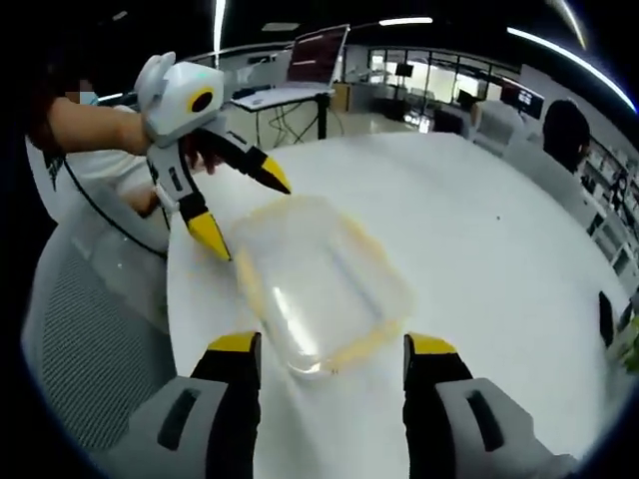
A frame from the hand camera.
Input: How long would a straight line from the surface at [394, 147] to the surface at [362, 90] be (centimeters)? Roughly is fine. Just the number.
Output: 451
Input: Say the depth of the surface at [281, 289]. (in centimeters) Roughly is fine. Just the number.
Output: 23
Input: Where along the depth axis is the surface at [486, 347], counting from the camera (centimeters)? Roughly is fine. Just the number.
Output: 17
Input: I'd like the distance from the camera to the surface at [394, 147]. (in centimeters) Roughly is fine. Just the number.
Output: 57
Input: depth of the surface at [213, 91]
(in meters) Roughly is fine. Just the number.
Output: 0.13
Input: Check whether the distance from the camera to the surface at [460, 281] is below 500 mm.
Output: Yes
